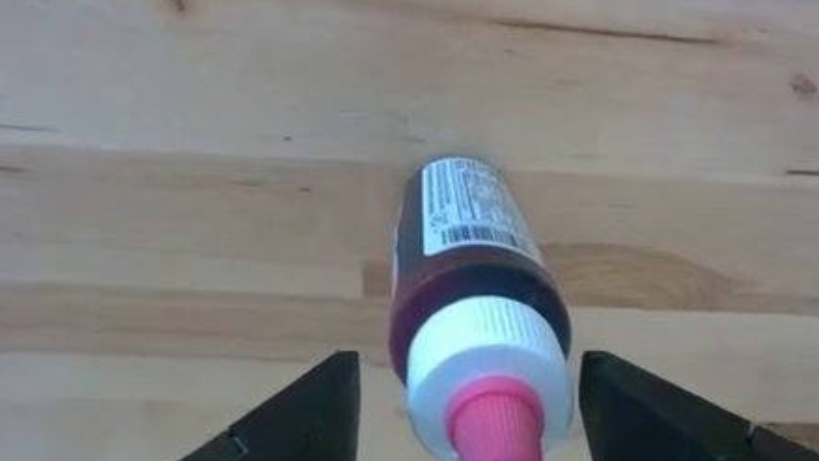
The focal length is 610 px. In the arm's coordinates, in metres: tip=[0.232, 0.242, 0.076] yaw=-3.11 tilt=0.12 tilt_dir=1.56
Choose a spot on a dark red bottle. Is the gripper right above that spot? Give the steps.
Dark red bottle: at (458, 245)
Spot straight below the gripper: (486, 385)
Gap right in the image ≈ -0.005 m
Gap up in the image ≈ 0.018 m
Image right, in the arm's axes = (cos(yaw), sin(yaw)) = (cos(-3.11), sin(-3.11)) = (-1.000, -0.032)
Image up, in the arm's axes = (-sin(yaw), cos(yaw)) = (0.032, -1.000)
Move = gap right × image right + gap up × image up = -0.005 × (-1.000, -0.032) + 0.018 × (0.032, -1.000) = (0.006, -0.018) m
Goal = tip + move = (0.232, 0.242) + (0.006, -0.018) = (0.238, 0.224) m
Length of the move = √(0.006² + (-0.018)²) = 0.019 m
Lined up (within 0.02 m)? 0.019 < 0.02, so yes
